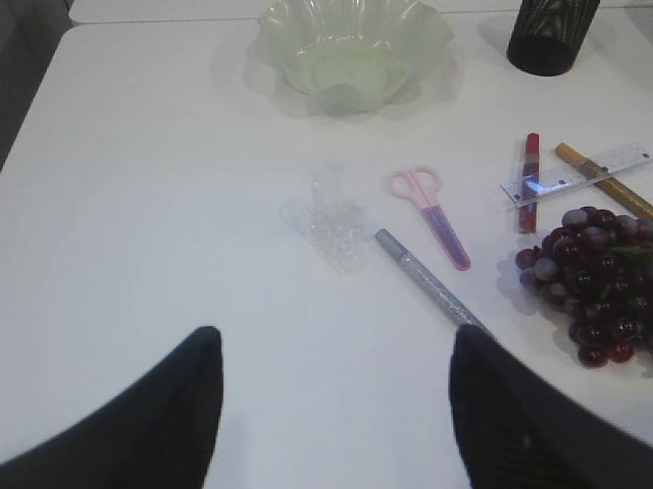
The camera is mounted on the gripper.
left or right of the gripper, the pink scissors?
=> right
left or right of the gripper, the gold glue pen?
=> right
How far away does the pink scissors sit from the point where this was shot, in millimetres? Number only.
=> 482
Would the gold glue pen remain out ahead of the end effector after it moves 800mm forward?
=> No.
